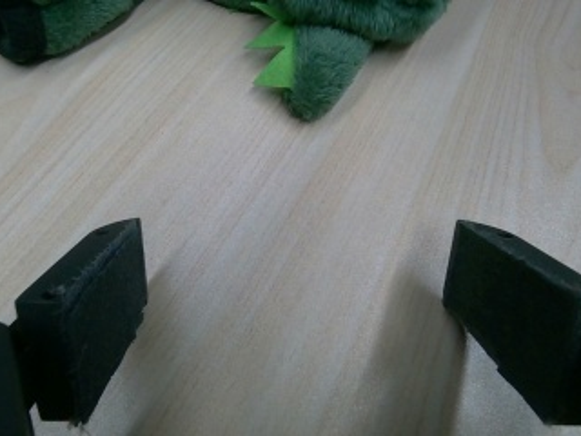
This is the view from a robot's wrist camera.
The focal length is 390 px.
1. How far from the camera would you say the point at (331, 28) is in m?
About 0.128 m
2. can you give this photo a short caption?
open gripper reaching toward a green plush
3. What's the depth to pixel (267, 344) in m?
About 0.097 m
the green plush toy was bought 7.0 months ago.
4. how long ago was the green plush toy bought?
7.0 months ago
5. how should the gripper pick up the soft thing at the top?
squeeze gently around a thick fuzzy part
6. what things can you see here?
there's a fuzzy green plush toy partly in view, two black gripper fingers and a light wood-grain surface.
